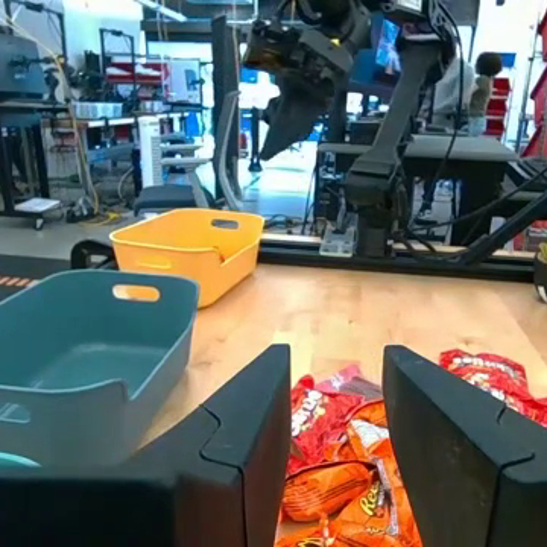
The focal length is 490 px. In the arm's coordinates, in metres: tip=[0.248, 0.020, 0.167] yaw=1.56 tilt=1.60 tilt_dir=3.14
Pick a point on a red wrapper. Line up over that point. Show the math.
Red wrapper: pixel (319, 407)
Spot straight below the gripper: below the image
Offset right in the image ≈ 0.005 m
Offset up in the image ≈ 0.237 m
Image right, in the arm's axes = (cos(yaw), sin(yaw)) = (cos(1.56), sin(1.56)) = (0.011, 1.000)
Image up, in the arm's axes = (-sin(yaw), cos(yaw)) = (-1.000, 0.011)
Move = offset right · image right + offset up · image up = 0.005 · (0.011, 1.000) + 0.237 · (-1.000, 0.011) = (-0.237, 0.008) m
New position = tip + move = (0.248, 0.020) + (-0.237, 0.008) = (0.011, 0.028) m
Distance to move = √((-0.237)² + 0.008²) = 0.237 m
Already lined up (within 0.02 m)? 0.237 ≥ 0.02, so no
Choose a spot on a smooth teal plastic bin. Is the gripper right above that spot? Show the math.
Smooth teal plastic bin: pixel (22, 369)
Spot straight below the gripper: below the image
Offset right in the image ≈ -0.242 m
Offset up in the image ≈ 0.261 m
Image right, in the arm's axes = (cos(yaw), sin(yaw)) = (cos(1.56), sin(1.56)) = (0.011, 1.000)
Image up, in the arm's axes = (-sin(yaw), cos(yaw)) = (-1.000, 0.011)
Move = offset right · image right + offset up · image up = -0.242 · (0.011, 1.000) + 0.261 · (-1.000, 0.011) = (-0.264, -0.239) m
New position = tip + move = (0.248, 0.020) + (-0.264, -0.239) = (-0.016, -0.219) m
Distance to move = √((-0.264)² + (-0.239)²) = 0.356 m
Lined up (within 0.02 m)? 0.356 ≥ 0.02, so no
